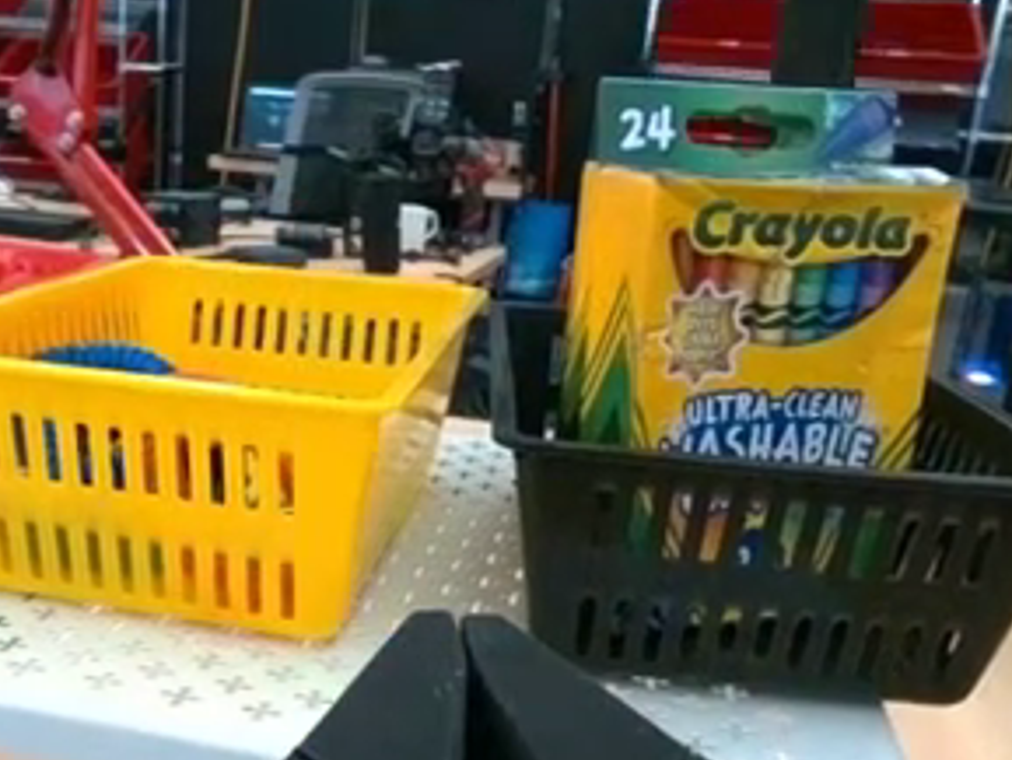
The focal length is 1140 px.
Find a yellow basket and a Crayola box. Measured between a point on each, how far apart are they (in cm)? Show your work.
Yellow basket: at (197, 495), depth ≈ 22.7 cm
Crayola box: at (758, 285), depth ≈ 23.0 cm
Gap in the image plane ≈ 12.1 cm
Depth gap = 23.0 − 22.7 = 0.3 cm
Distance = √(gap in the image plane² + depth gap²) = √(12.1² + 0.3²) = 12.1 cm
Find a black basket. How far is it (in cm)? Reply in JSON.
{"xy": [845, 600], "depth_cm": 21.4}
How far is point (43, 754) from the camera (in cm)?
21.3
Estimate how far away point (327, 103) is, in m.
2.750
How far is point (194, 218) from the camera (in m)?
2.316
